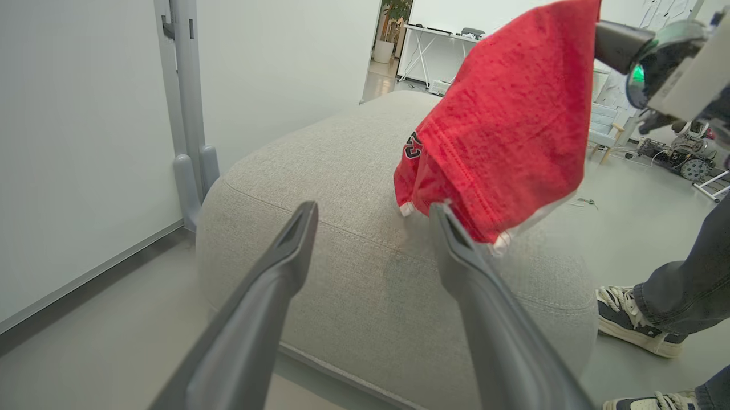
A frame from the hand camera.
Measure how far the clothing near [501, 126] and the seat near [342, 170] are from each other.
9.2 inches.
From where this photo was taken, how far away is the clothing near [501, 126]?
7.9 inches.
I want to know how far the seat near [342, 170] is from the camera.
15.5 inches.
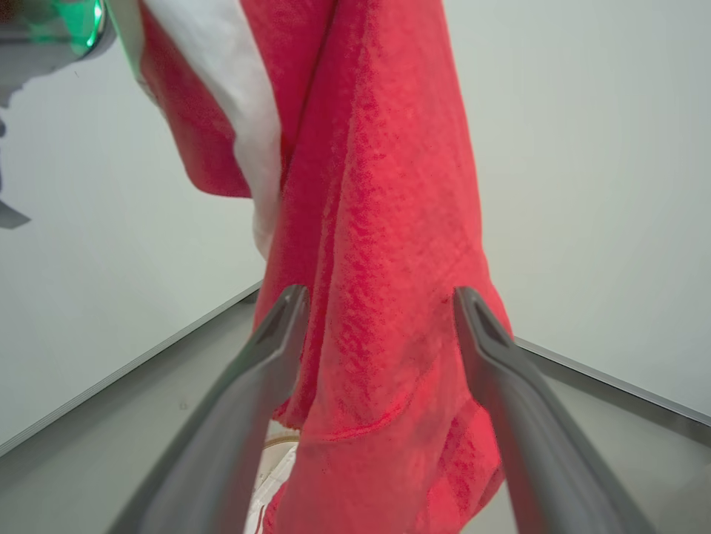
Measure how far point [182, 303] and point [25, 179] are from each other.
11.8 inches.
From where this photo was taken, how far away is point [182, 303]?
25.4 inches.
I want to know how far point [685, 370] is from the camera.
21.1 inches.
